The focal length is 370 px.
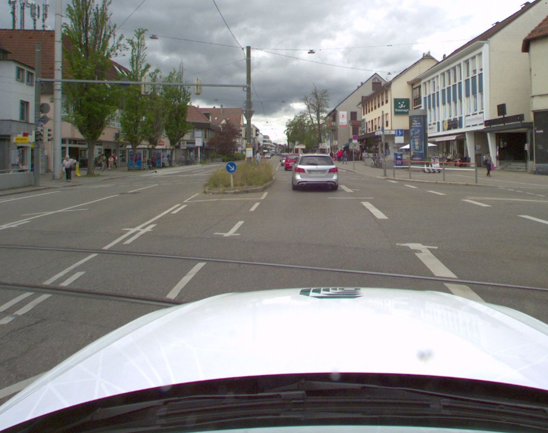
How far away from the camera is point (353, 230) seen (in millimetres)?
6863

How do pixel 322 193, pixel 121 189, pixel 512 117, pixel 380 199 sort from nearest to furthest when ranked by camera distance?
1. pixel 380 199
2. pixel 322 193
3. pixel 121 189
4. pixel 512 117

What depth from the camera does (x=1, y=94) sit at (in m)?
28.4

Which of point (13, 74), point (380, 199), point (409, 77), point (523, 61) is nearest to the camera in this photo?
point (380, 199)

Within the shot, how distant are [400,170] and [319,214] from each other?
21874 millimetres

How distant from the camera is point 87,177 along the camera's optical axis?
93.4ft

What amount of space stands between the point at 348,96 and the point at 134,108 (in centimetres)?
4519

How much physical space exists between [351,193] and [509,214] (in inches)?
232

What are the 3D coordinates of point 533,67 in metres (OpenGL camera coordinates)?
(16.53, 9.16, -20.54)

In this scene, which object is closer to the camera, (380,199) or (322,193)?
(380,199)

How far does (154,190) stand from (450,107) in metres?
29.4

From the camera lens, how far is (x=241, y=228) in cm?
735

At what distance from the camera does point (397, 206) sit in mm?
9542

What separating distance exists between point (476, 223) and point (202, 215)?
234 inches

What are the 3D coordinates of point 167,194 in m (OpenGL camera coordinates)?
(-3.78, 0.90, -14.51)

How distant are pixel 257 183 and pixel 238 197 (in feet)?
8.80

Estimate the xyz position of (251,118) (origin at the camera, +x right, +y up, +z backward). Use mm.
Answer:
(-1239, 5832, -22225)

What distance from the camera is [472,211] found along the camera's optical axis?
8.44 meters

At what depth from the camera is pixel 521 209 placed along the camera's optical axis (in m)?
8.50

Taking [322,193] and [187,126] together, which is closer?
[322,193]

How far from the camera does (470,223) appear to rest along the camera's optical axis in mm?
7133

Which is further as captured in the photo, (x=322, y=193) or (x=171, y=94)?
(x=171, y=94)

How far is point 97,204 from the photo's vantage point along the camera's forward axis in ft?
40.3
